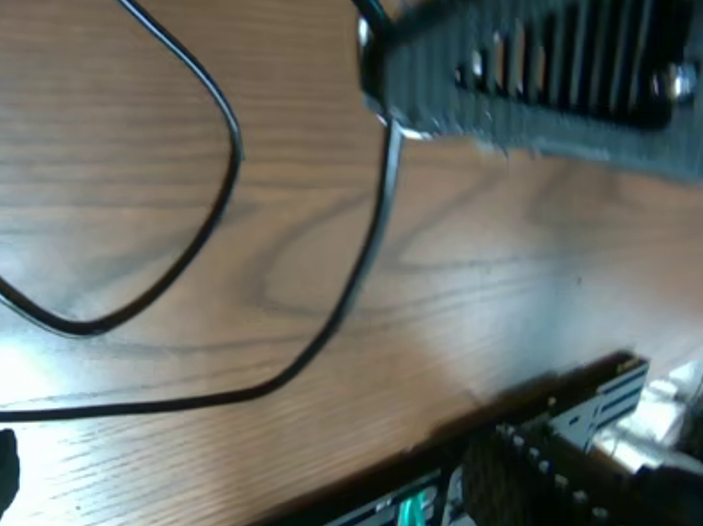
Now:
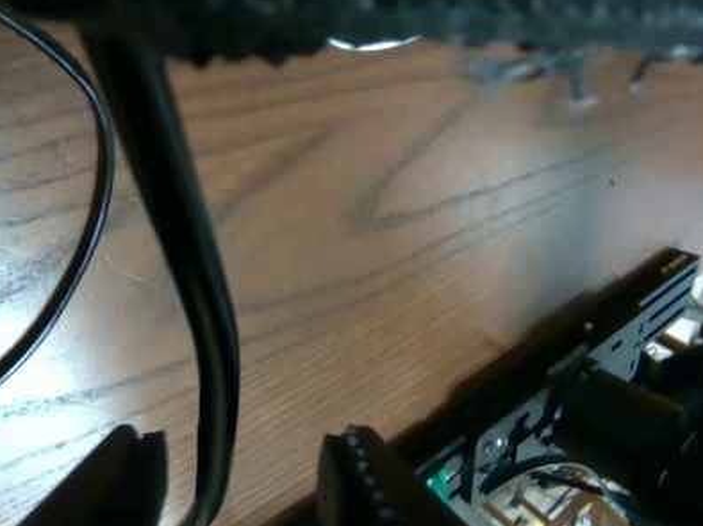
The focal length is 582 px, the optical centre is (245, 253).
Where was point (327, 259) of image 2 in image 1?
[358, 288]
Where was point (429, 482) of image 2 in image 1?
[407, 503]
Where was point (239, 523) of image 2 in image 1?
[255, 500]
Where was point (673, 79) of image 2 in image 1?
[640, 205]
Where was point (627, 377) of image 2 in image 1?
[582, 449]
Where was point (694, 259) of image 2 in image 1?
[644, 363]
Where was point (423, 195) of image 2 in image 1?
[434, 255]
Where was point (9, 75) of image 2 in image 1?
[188, 108]
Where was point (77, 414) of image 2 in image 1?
[165, 364]
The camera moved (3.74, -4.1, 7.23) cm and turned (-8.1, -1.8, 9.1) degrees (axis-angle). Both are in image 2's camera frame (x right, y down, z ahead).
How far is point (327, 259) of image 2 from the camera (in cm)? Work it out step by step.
In image 1: (358, 288)
Lens distortion: small
Corrected for the turn = (358, 288) rotated by (8.1, 1.8, -9.1) degrees = (375, 186)
Parallax in y = 186 - 259 = -73 px
Pixels from centre = 186 - 253 = -67 px
Depth = (focal length * move down - pixels from centre * move ahead) / parallax = (582 * (-4.1) - (-67) * 7.23) / (-73) = (-2386.2 - (-484.41)) / (-73) = -1901.79 / (-73) = 26.1 cm
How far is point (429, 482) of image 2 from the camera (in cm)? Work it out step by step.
In image 1: (407, 503)
Lens distortion: small
Corrected for the turn = (407, 503) rotated by (8.1, 1.8, -9.1) degrees = (449, 384)
Parallax in y = 384 - 482 = -98 px
Pixels from centre = 384 - 253 = 131 px
Depth = (focal length * move down - pixels from centre * move ahead) / parallax = (582 * (-4.1) - 131 * 7.23) / (-98) = (-2386.2 - 947.13) / (-98) = -3333.33 / (-98) = 34.0 cm
